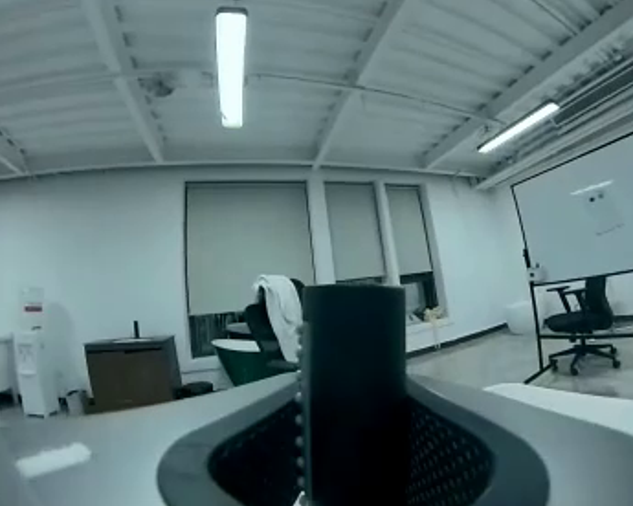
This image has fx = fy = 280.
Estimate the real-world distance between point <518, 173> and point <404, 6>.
369.5 centimetres.
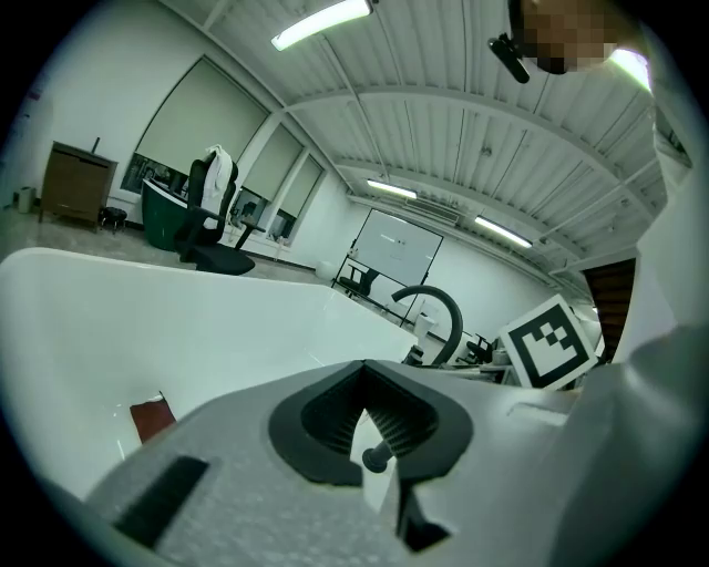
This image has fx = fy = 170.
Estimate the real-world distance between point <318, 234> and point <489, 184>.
405.8 centimetres.
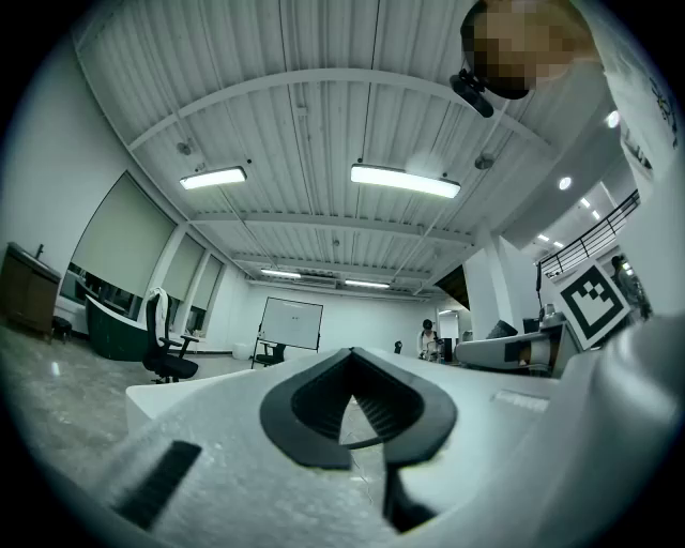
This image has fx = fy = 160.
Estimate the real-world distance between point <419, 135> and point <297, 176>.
153.8 centimetres.
